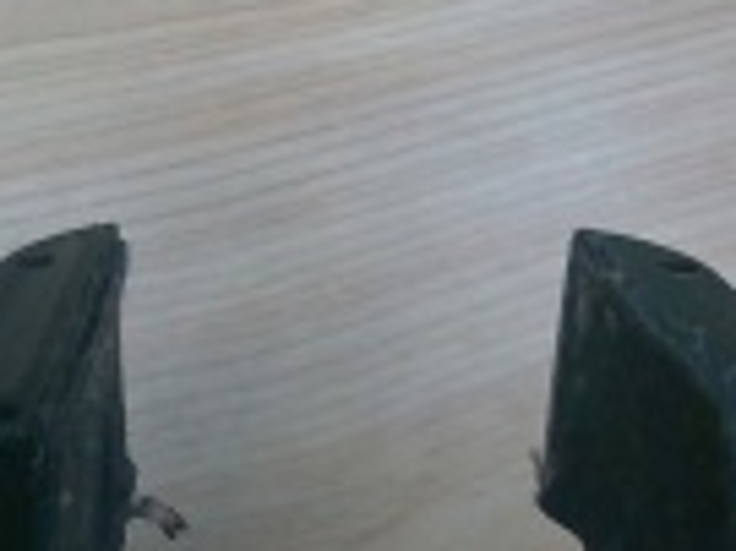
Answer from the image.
I need to know: is point (x=242, y=220) nearer the camera than point (x=706, y=346) is?
a. No
b. Yes
a
I need to know: is point (x=209, y=35) nearer the camera than point (x=733, y=520) is?
a. Yes
b. No
b
Depth of point (x=466, y=357) from the viewer?
a. 3.1 centimetres
b. 9.4 centimetres
c. 16.2 centimetres
d. 5.4 centimetres
c
If I drew a straight line from point (x=466, y=357) to point (x=122, y=155), how long would it be?
a. 0.6 centimetres
b. 1.2 centimetres
c. 5.6 centimetres
d. 2.6 centimetres
c
Is distance camera to point (x=122, y=155) smaller than 30 centimetres?
a. No
b. Yes
b
Work out how far point (x=433, y=95) is from the camera's viewpoint.
a. 39.2 centimetres
b. 17.9 centimetres
c. 188.5 centimetres
d. 86.0 centimetres
b
